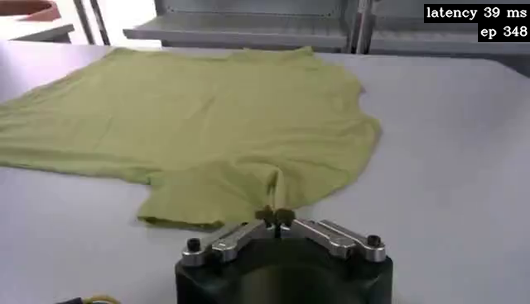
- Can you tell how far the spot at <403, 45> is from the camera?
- Roughly 39 inches.
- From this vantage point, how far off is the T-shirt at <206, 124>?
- Roughly 14 inches.
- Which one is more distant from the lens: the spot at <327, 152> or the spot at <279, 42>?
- The spot at <279, 42>.
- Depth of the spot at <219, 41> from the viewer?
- Roughly 43 inches.
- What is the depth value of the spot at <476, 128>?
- Roughly 14 inches.
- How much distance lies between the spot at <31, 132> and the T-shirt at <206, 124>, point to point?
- Roughly 9 inches.
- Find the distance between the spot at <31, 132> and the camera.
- Roughly 14 inches.
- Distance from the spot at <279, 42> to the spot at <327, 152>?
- Roughly 34 inches.
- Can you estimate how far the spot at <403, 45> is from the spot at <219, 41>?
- Roughly 27 inches.
